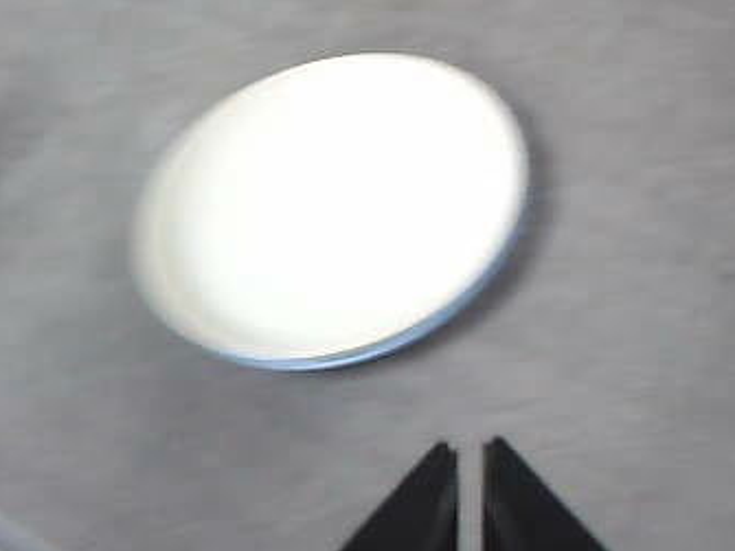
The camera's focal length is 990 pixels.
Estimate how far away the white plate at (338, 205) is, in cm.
52.6
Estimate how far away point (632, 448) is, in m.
0.444
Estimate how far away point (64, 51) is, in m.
0.678
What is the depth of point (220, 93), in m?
0.627
